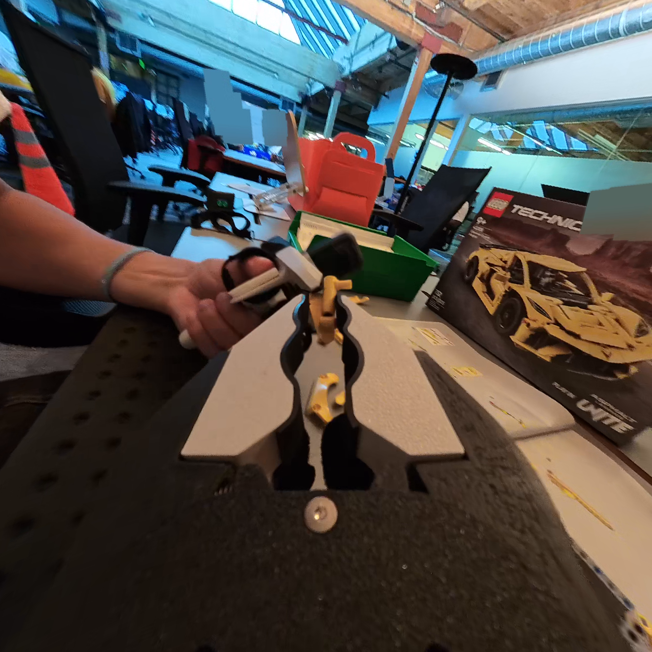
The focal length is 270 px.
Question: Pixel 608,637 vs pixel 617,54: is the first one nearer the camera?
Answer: yep

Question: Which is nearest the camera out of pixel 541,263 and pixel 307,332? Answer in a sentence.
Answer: Pixel 307,332 is the nearer one.

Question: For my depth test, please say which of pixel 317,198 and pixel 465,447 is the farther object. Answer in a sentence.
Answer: Pixel 317,198 is further away.

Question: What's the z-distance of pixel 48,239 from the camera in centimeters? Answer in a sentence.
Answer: The depth is 28.1 cm.

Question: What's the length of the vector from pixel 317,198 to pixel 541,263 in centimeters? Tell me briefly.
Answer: Roughly 76.8 cm.

